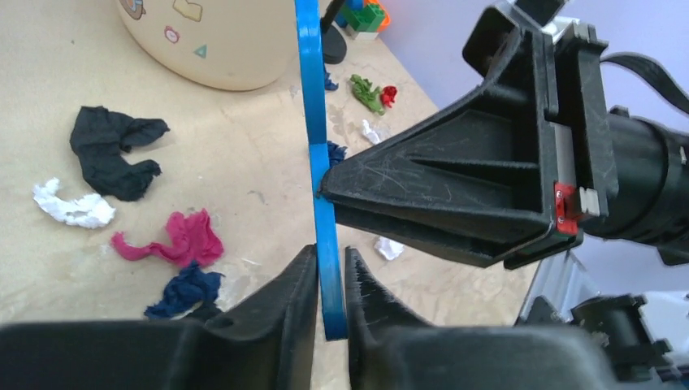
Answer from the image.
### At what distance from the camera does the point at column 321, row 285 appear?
~12.2 cm.

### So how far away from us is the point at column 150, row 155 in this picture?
~32.7 cm.

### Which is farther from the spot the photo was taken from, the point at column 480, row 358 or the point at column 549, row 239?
The point at column 549, row 239.

